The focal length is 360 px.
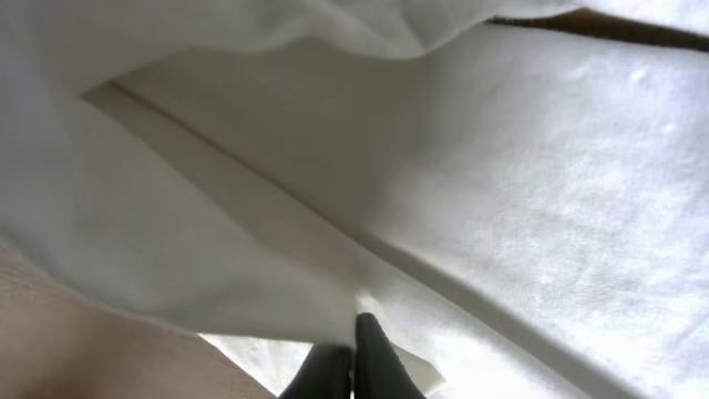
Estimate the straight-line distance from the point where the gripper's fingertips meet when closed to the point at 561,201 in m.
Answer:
0.07

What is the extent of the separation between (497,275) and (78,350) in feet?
0.78

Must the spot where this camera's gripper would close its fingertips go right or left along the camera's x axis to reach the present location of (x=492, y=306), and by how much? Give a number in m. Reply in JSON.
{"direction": "right", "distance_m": 0.051}

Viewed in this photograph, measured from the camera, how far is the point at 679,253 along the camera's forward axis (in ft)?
0.33

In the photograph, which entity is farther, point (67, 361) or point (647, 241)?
point (67, 361)

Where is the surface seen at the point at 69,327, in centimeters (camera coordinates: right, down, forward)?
(-16.3, 7.5, 20.6)

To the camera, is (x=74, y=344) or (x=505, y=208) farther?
(x=74, y=344)

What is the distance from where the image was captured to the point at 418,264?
0.427ft

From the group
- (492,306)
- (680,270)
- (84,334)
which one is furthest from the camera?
(84,334)

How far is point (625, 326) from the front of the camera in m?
0.11

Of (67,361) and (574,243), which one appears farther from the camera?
(67,361)

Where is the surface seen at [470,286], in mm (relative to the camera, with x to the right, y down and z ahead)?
(42, 31, 128)

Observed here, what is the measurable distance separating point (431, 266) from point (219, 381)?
0.12m

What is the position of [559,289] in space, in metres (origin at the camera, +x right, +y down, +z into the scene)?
(0.069, 0.030, 0.118)

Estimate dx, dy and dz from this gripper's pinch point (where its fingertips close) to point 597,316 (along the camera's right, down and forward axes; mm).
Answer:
(81, 4, 22)

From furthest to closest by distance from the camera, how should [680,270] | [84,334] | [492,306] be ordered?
[84,334], [492,306], [680,270]

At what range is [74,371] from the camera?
223mm

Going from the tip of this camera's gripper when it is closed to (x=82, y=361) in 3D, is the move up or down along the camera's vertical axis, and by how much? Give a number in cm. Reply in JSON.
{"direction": "down", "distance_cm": 6.4}

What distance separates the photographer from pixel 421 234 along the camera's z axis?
0.13 meters

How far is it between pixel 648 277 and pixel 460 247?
0.06m

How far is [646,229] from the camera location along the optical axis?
0.336 feet

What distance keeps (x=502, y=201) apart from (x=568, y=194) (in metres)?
0.02

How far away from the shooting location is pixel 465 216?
0.395ft

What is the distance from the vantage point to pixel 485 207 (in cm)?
11.8

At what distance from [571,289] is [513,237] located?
0.03 metres

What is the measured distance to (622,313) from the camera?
0.11 metres
